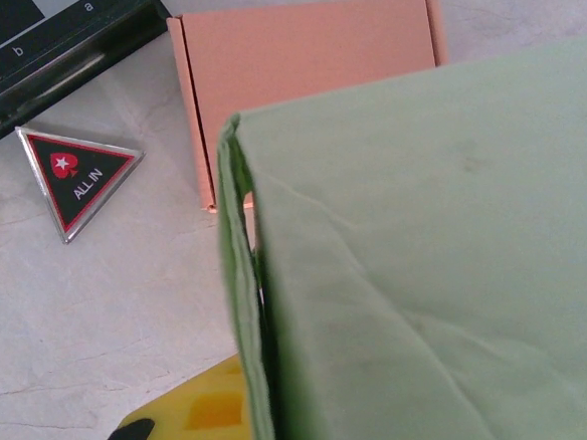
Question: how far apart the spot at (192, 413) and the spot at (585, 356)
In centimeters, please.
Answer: around 6.4 cm

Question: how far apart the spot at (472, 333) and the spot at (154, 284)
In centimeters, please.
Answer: around 20.9 cm

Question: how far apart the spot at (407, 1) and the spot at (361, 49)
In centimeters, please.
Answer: around 4.2 cm

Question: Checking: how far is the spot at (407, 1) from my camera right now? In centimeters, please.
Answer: around 22.9 cm

